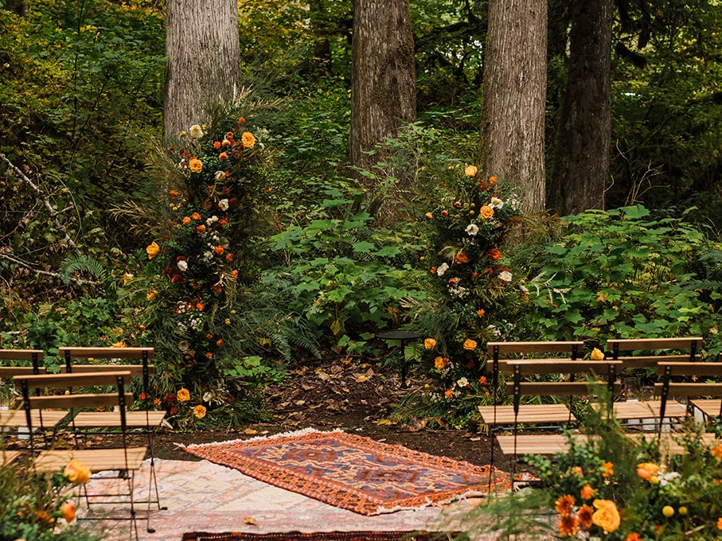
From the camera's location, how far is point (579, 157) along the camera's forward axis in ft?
42.5

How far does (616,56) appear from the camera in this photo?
56.2ft

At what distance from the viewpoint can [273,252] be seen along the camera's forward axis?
1106cm

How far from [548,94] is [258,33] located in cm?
527

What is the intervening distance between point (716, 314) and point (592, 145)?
3.81 metres

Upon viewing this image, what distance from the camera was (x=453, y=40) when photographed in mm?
17155

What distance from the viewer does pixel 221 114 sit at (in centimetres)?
822

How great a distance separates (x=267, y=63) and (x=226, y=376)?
868 cm

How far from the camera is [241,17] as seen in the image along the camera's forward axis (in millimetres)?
17017

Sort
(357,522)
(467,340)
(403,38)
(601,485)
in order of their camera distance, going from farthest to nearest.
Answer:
(403,38) > (467,340) > (357,522) > (601,485)

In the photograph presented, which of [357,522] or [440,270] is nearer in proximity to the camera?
[357,522]

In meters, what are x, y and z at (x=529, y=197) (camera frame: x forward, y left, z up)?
(10.85, -1.93, 0.83)

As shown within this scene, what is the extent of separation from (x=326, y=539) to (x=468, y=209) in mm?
3836

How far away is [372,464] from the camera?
6.97m

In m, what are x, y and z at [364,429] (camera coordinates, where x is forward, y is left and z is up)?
(8.26, -0.03, -1.41)

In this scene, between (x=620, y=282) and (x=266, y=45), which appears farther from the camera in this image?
(x=266, y=45)

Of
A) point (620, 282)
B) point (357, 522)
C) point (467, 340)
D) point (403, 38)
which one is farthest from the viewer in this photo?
point (403, 38)

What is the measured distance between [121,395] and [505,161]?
6.66 m

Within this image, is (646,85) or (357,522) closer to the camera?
(357,522)

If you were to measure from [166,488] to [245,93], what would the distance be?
3.75 meters

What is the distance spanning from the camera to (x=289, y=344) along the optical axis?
10.6 meters

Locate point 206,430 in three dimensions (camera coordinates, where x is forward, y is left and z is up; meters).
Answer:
(8.18, 1.36, -1.40)

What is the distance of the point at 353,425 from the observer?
27.6ft
